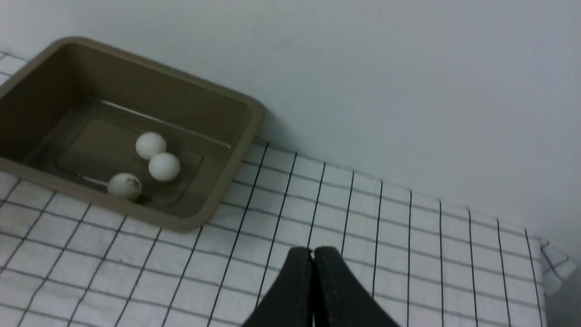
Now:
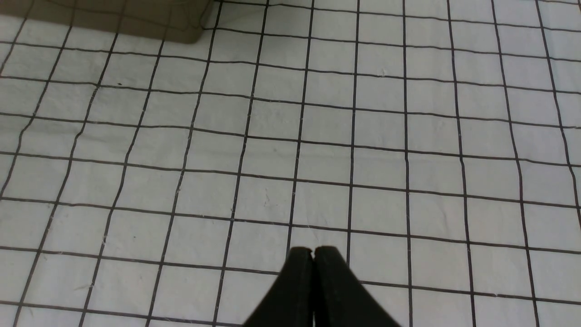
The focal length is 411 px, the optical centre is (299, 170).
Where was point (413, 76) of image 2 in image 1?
hidden
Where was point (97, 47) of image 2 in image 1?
[109, 225]
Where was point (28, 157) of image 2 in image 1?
[35, 314]
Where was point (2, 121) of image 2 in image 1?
[21, 280]
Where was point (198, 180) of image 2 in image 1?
out of view
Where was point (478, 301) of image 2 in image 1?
out of view
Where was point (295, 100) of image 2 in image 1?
[253, 293]
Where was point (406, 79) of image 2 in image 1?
hidden
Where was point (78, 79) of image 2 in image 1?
[88, 251]
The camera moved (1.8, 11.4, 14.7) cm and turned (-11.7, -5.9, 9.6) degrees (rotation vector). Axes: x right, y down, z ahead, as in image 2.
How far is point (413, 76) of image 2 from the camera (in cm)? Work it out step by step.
Same point in image 1: hidden, so can't triangulate
Depth ≈ 40.0 cm
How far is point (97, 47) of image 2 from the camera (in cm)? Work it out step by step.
Same point in image 1: (109, 225)
Lens distortion: small
Without the rotation = (109, 225) rotated by (11.7, 5.9, -9.6) degrees = (164, 166)
Disparity in y = 166 - 47 = 119 px
Pixels from centre = 166 - 170 = -4 px
Depth = (focal length × move down - pixels from centre × move ahead) / disparity = (411 × 11.4 - (-4) × 14.7) / 119 = (4685.4 - (-58.8)) / 119 = 4744.2 / 119 = 39.9 cm
